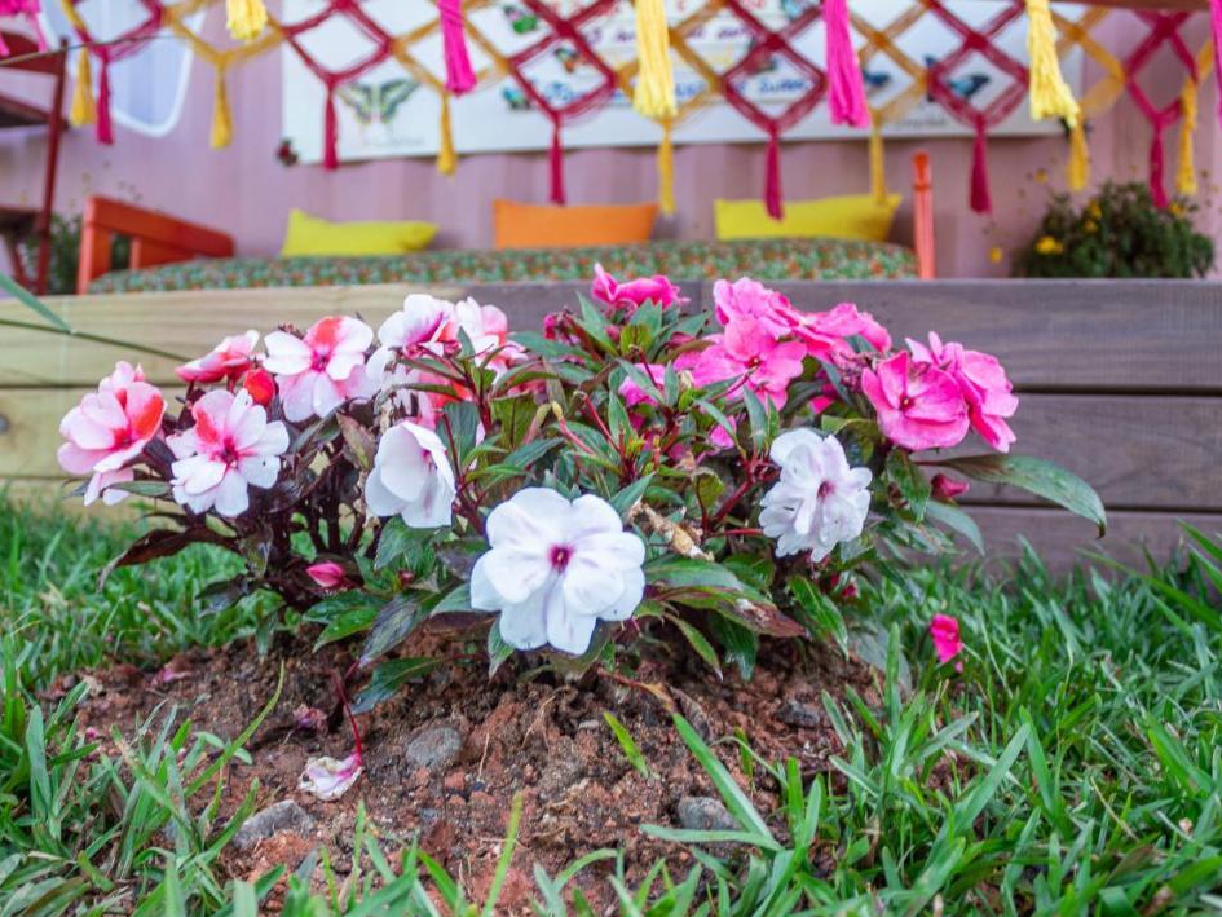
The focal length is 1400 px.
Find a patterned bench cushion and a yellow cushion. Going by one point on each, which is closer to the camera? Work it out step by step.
Patterned bench cushion: pixel (534, 264), depth: about 285.4 cm
Yellow cushion: pixel (807, 217), depth: about 326.0 cm
Comparison: 285.4 < 326.0
Closer: patterned bench cushion
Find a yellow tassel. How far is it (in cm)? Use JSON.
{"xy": [1187, 141], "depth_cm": 268.1}
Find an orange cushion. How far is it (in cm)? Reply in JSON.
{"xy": [570, 224], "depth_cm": 349.0}
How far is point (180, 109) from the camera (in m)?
3.869
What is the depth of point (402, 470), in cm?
109.9
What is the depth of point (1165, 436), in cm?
158.5
